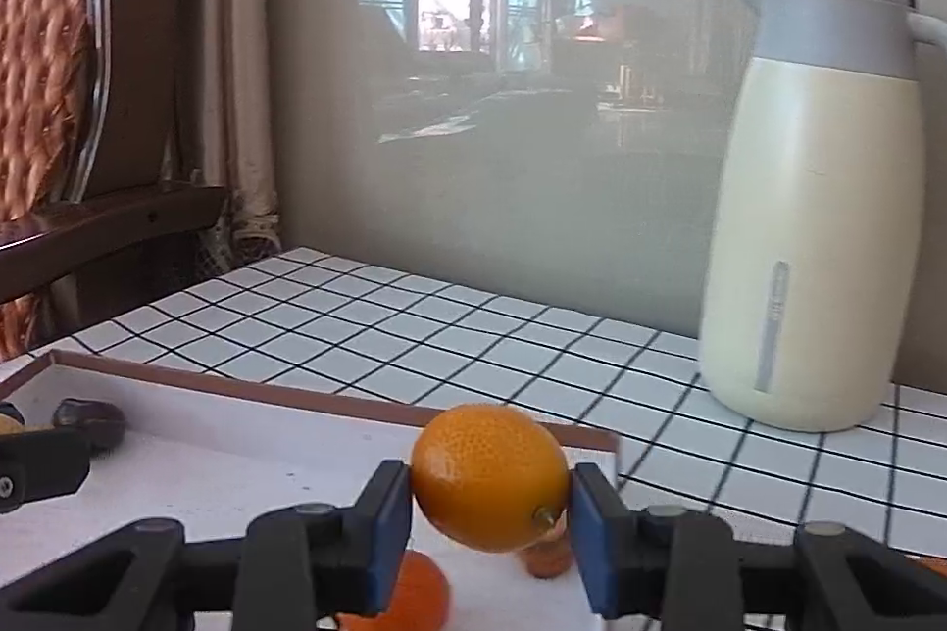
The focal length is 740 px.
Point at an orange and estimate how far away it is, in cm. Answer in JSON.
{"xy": [488, 474], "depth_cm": 13.3}
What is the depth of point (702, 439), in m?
0.410
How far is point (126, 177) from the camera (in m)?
0.656
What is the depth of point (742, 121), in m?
0.405
